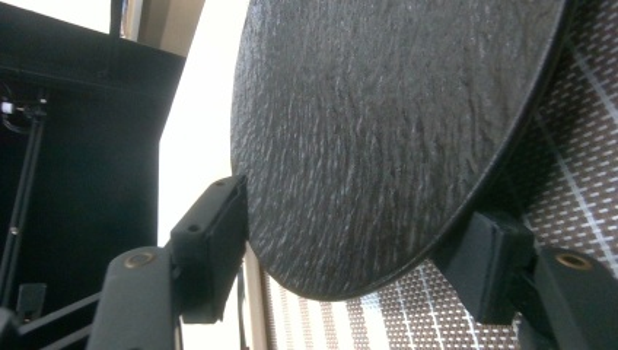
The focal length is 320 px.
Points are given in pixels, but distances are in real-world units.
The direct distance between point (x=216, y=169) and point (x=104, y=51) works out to 134.1 centimetres.
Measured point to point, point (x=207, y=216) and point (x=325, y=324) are 10.0 centimetres apart.
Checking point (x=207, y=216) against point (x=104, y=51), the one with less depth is point (x=207, y=216).
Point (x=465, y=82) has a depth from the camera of 8.1 centimetres.
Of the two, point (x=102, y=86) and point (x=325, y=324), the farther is point (x=102, y=86).
